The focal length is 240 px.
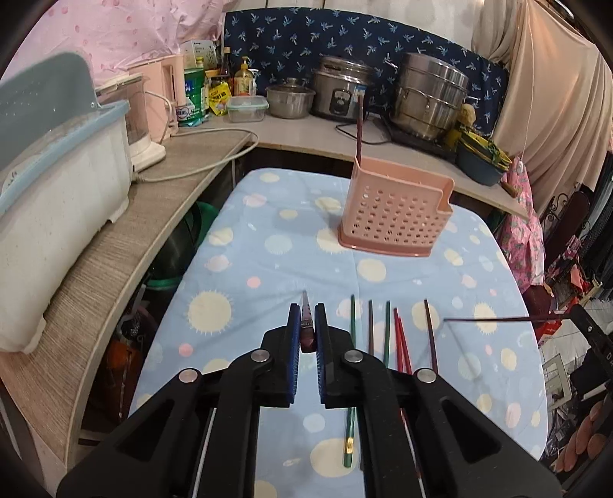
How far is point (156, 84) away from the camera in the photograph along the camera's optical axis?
0.39 m

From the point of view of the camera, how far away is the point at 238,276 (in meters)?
0.34

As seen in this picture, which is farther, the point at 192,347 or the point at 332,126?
the point at 332,126

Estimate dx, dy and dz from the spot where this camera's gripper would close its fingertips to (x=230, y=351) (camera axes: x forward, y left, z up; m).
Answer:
(0.128, 0.094, -0.091)

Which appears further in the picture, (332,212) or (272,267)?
(332,212)

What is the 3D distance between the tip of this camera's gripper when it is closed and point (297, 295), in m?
0.20

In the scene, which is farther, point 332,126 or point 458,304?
point 332,126

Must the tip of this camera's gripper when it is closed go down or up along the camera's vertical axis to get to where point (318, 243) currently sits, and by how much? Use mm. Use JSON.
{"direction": "up", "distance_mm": 43}

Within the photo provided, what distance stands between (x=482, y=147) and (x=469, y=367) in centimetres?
71.5

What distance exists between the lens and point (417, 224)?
14.05 inches

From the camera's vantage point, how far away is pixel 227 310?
29.7cm

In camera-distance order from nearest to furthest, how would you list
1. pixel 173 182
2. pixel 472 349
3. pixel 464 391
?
pixel 464 391, pixel 472 349, pixel 173 182

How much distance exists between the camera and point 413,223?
0.36 m

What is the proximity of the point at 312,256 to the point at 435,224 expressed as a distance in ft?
0.72

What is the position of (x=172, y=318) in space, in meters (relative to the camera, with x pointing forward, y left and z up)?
(0.274, 0.185, -0.095)

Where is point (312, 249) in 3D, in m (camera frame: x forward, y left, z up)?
(0.391, -0.008, -0.003)

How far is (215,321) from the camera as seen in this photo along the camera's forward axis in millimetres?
283

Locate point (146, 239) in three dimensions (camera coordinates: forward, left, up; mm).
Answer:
(280, 229, 12)

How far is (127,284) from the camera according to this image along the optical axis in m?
0.23

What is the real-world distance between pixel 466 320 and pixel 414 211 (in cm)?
20.6

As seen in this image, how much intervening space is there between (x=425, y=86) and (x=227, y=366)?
915mm

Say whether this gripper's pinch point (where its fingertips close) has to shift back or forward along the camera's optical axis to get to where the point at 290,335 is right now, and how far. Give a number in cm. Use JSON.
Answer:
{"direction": "back", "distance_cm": 3.6}

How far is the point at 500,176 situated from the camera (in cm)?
62.9

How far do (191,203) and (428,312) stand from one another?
0.43m

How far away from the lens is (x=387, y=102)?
3.184 ft

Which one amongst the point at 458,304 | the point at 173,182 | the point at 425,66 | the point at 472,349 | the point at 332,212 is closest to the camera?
the point at 472,349

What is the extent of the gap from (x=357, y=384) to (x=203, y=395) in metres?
0.05
